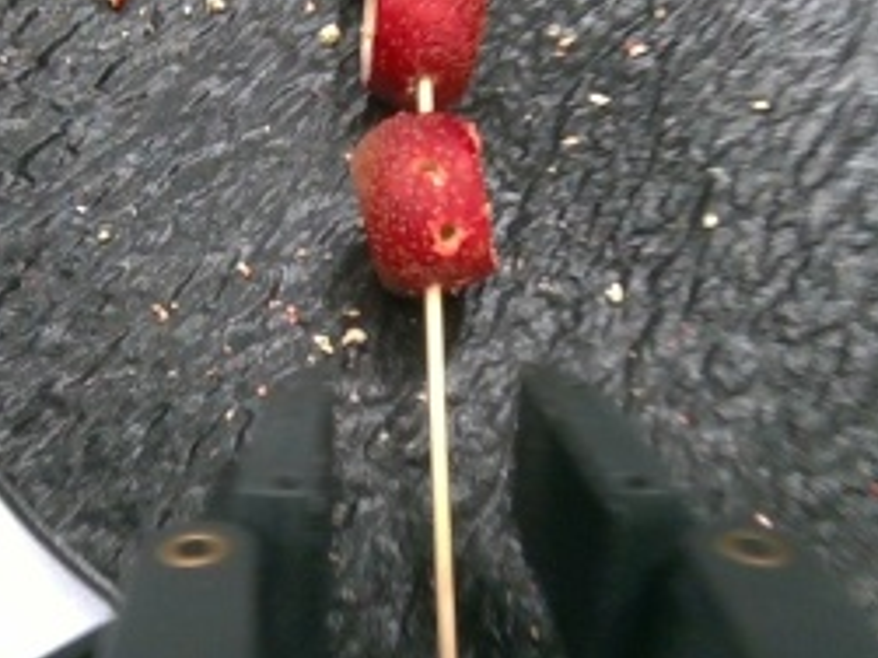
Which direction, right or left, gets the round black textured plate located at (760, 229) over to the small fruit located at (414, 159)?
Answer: left
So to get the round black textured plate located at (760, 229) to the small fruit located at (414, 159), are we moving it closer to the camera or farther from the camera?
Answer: closer
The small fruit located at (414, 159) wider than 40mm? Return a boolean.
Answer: false
